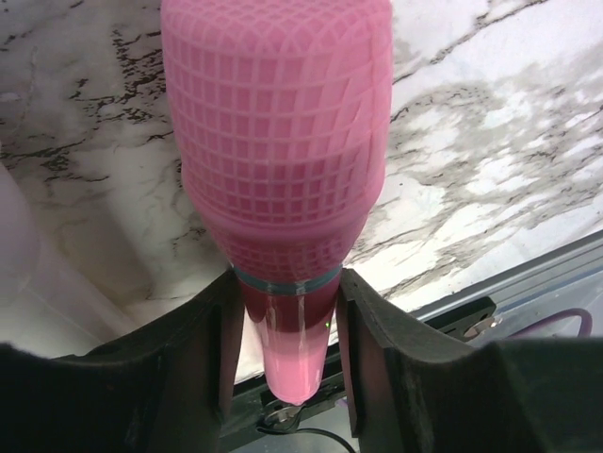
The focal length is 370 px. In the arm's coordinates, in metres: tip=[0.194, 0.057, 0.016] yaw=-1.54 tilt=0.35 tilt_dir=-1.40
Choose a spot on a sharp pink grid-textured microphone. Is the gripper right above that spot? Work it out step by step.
Sharp pink grid-textured microphone: at (279, 84)
Where the gripper would land: (288, 277)
Offset right in the image: about -0.006 m
Offset up in the image: about 0.092 m
Image right, in the arm's axes = (cos(yaw), sin(yaw)) = (cos(-1.54), sin(-1.54)) = (0.031, -1.000)
Image up, in the arm's axes = (-sin(yaw), cos(yaw)) = (1.000, 0.031)
Move = offset right * image right + offset up * image up = -0.006 * (0.031, -1.000) + 0.092 * (1.000, 0.031) = (0.092, 0.009) m
Target = tip + move = (0.194, 0.057) + (0.092, 0.009) = (0.286, 0.066) m
Distance to move = sqrt(0.092^2 + 0.009^2) = 0.092 m
Lined up (within 0.02 m)? 0.092 >= 0.02, so no
